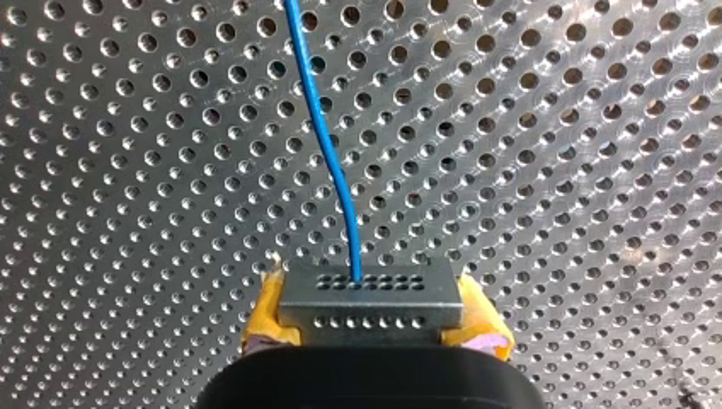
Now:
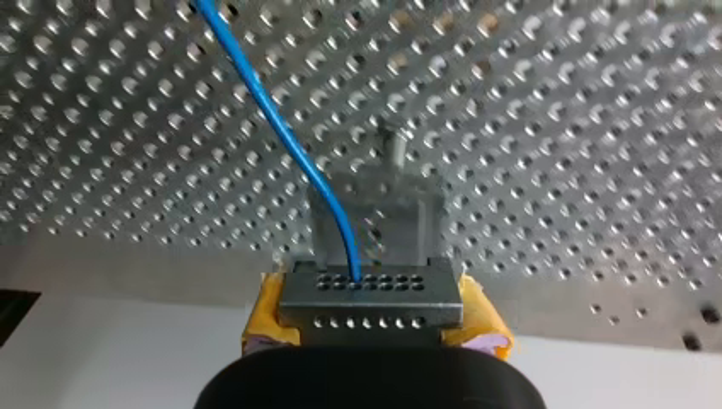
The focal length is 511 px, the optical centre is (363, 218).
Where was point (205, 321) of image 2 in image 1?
out of view
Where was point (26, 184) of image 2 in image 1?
out of view
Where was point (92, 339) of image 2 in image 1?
out of view
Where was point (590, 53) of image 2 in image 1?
out of view
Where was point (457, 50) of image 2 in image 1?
out of view
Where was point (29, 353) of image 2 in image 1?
out of view
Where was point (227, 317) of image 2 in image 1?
out of view
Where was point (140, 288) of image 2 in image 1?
out of view
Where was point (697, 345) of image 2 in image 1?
out of view
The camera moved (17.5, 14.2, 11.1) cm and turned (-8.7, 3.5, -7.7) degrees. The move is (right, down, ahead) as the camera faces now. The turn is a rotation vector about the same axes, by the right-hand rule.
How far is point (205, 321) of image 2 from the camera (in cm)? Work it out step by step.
In image 1: out of view, so can't triangulate
Depth by eye ≈ 91.7 cm
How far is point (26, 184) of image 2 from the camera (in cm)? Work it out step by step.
In image 1: out of view, so can't triangulate
Depth by eye ≈ 33.0 cm
